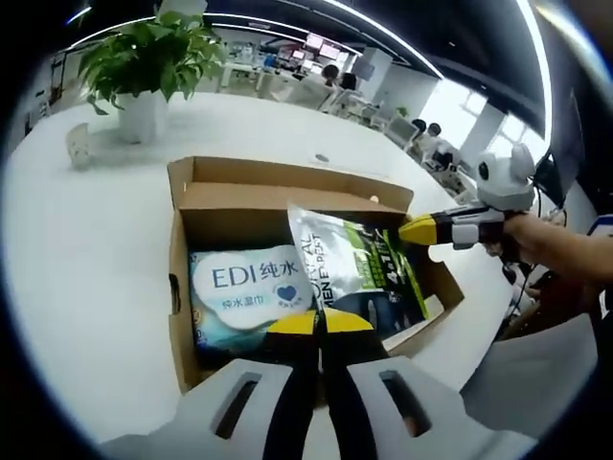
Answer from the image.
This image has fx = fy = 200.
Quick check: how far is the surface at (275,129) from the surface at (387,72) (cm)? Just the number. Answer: 698.1
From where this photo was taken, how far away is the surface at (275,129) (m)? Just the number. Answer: 0.566
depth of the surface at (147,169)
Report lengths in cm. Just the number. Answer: 26.8
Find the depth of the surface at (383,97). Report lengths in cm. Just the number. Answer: 535.7
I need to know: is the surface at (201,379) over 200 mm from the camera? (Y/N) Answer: N.
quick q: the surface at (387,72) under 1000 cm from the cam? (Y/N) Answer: Y.
